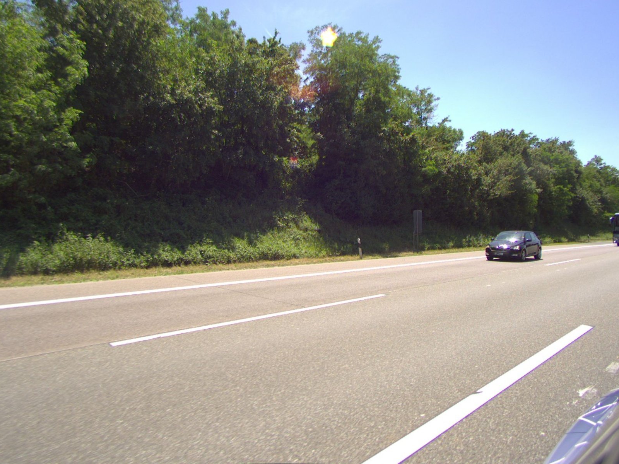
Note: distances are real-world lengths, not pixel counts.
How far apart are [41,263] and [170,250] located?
4.55 meters

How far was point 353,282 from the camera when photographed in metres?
10.8

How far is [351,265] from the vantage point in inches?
613

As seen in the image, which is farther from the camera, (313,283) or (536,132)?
(536,132)

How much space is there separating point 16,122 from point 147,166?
240 inches

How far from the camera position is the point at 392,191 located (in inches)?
1170

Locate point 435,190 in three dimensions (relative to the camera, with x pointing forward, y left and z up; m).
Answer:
(34.70, -11.09, 3.52)

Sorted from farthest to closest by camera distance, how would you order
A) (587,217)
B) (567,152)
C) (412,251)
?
(587,217), (567,152), (412,251)

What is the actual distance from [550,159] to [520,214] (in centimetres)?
1902

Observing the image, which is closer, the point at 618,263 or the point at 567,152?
the point at 618,263

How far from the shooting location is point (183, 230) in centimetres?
1709

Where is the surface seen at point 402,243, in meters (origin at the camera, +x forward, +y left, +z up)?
(27.23, -6.40, -0.77)

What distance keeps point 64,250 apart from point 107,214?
9.25 feet

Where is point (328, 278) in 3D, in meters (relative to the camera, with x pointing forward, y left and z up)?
(11.40, -0.54, -1.32)

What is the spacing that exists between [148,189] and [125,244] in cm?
493

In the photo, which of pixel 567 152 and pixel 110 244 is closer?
pixel 110 244

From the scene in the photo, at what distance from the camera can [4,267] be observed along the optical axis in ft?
37.0

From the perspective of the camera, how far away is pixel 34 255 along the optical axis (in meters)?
11.8

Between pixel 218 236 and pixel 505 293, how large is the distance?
1242 cm

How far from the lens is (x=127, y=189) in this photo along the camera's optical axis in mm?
18308

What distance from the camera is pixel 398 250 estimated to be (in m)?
25.7

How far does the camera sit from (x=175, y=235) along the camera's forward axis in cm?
1642

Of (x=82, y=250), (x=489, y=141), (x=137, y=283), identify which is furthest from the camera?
(x=489, y=141)
